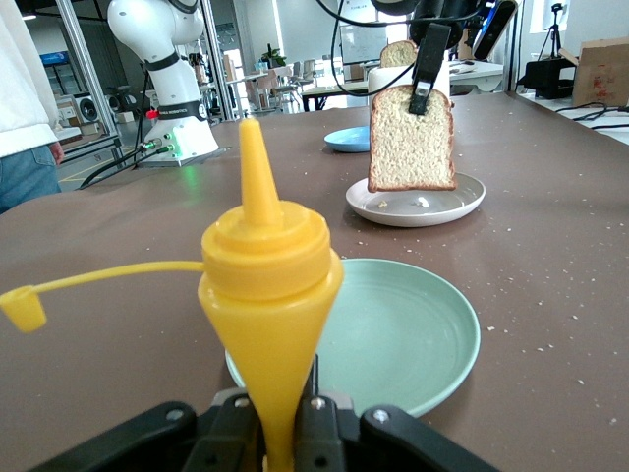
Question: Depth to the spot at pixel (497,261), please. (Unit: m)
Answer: Approx. 0.408m

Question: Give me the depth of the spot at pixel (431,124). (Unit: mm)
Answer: Approx. 497mm

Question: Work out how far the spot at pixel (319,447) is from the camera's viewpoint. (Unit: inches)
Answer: Approx. 3.6in

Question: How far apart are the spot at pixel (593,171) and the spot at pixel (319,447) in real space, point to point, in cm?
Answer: Approx. 70.3cm

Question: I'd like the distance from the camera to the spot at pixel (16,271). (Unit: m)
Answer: Approx. 0.533m

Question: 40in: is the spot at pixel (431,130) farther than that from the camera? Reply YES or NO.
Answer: NO

